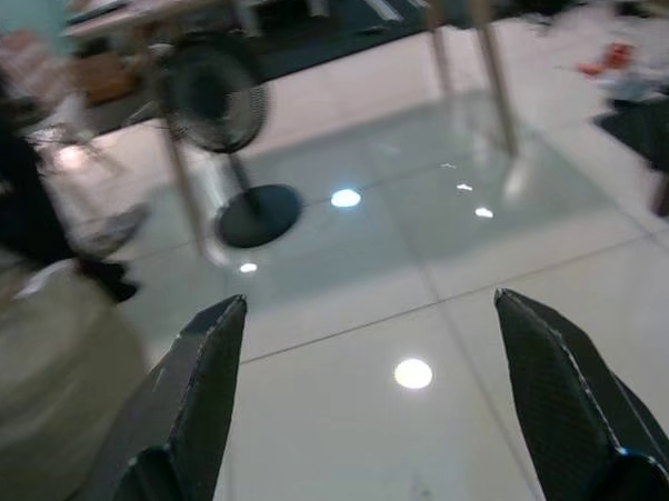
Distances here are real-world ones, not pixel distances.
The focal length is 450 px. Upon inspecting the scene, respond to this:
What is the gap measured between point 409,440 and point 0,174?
1.13m

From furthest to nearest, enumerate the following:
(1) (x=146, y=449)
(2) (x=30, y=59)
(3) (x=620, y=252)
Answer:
(2) (x=30, y=59), (3) (x=620, y=252), (1) (x=146, y=449)

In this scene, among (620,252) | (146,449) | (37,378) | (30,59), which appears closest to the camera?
(146,449)

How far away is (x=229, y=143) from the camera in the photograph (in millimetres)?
1180

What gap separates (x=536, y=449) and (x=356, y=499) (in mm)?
797

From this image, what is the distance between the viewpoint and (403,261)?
112.9 cm

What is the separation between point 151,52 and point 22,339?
26.57 inches

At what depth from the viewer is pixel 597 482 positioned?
0.07 metres

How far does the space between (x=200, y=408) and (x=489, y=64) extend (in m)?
1.29

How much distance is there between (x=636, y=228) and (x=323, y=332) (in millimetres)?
764

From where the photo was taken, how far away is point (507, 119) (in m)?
1.26

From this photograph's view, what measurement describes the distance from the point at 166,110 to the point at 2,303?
58.0cm

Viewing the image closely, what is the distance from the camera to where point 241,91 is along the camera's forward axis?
1161 millimetres

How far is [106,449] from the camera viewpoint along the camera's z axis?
6.6cm

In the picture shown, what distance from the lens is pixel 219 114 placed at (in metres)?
1.16

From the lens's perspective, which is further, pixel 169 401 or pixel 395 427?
pixel 395 427

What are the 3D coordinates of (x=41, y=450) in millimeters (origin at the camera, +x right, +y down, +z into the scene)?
(-523, 357, 798)

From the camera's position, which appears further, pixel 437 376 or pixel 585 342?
pixel 437 376

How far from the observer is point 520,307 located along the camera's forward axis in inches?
3.88

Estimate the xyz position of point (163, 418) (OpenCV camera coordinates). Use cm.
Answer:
(-2.6, 2.6, 6.9)

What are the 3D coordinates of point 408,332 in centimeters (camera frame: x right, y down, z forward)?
(16.0, 17.8, 97.6)

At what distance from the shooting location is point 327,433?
864 mm

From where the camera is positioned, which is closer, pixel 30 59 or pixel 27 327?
pixel 27 327
